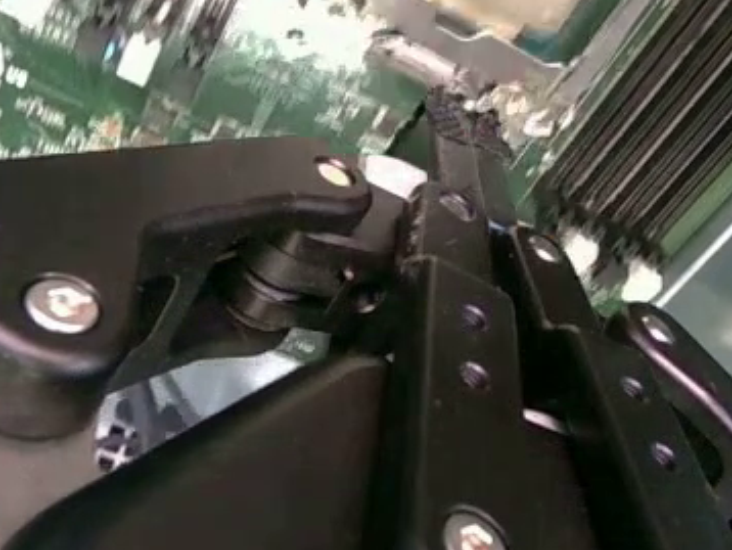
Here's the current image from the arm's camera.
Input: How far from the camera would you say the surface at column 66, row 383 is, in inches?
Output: about 2.7 in
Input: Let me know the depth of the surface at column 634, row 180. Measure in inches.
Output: about 8.0 in
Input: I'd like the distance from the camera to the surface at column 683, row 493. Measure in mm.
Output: about 82 mm
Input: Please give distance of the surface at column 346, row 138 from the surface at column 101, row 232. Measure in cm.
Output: about 12.7 cm
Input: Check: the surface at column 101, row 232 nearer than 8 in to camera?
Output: yes
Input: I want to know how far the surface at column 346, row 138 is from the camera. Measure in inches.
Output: about 8.0 in
